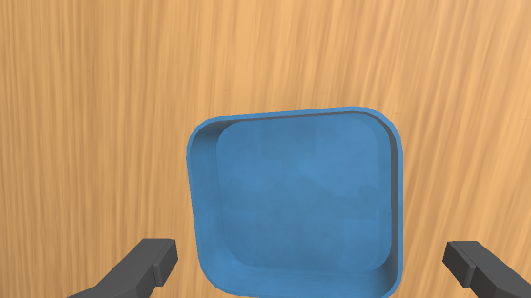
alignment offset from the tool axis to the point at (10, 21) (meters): left 0.32, up 0.11
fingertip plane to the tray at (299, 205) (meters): 0.14
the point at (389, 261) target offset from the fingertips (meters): right 0.08, down 0.09, forward 0.11
